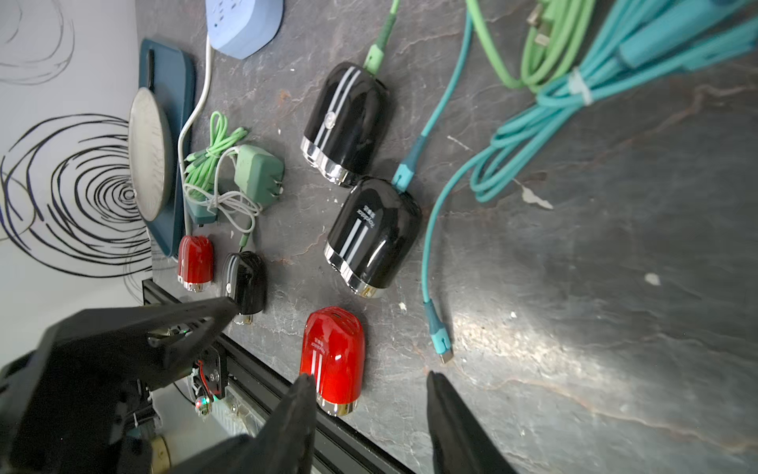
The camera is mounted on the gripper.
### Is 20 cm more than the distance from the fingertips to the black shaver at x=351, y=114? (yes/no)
Yes

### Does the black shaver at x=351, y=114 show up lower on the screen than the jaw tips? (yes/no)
No

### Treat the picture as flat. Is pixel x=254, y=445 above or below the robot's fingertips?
Below

